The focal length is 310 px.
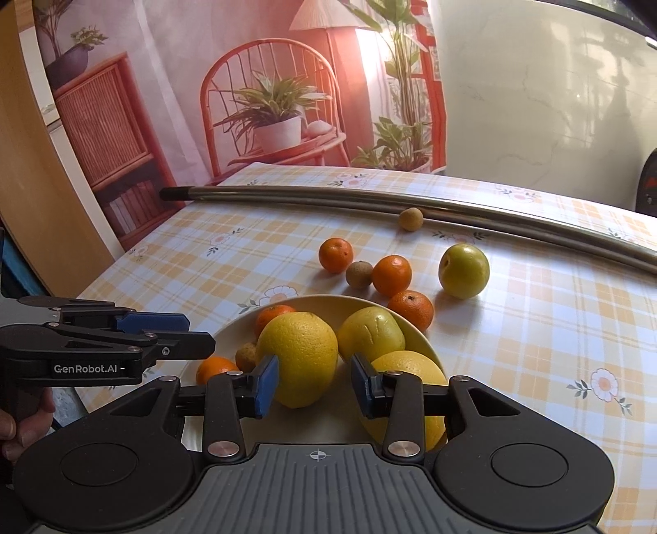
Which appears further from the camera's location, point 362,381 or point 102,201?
point 102,201

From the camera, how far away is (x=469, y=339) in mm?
220

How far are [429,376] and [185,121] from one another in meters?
0.77

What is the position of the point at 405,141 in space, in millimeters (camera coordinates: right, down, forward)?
(325, -526, 982)

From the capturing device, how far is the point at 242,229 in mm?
432

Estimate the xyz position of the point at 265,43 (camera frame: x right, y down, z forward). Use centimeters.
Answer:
(-13.0, -63.7, 60.6)

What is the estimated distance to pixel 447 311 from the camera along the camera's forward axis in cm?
24.6

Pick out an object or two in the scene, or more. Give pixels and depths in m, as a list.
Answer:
- large yellow citrus (298,355): 0.174 m

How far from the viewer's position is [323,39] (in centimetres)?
66.3

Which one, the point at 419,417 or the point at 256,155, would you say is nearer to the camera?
the point at 419,417

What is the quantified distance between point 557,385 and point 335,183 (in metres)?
0.43

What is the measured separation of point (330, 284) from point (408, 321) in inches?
4.07

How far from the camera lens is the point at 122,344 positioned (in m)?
0.14

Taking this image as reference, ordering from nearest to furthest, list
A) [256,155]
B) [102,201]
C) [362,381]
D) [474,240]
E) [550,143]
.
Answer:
[362,381] → [474,240] → [102,201] → [256,155] → [550,143]

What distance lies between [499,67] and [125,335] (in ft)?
4.67

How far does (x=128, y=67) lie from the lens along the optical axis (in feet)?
1.56

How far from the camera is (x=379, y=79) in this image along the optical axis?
2.658 ft

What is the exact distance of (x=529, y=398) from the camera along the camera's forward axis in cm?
16.7
